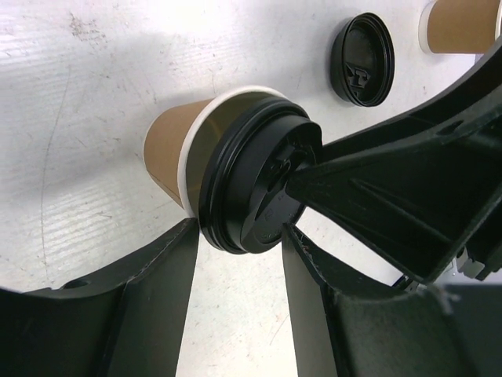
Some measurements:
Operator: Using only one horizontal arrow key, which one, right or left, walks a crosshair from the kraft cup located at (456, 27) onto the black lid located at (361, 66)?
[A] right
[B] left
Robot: [B]
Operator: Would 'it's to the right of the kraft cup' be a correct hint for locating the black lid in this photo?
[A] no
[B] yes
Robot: [A]
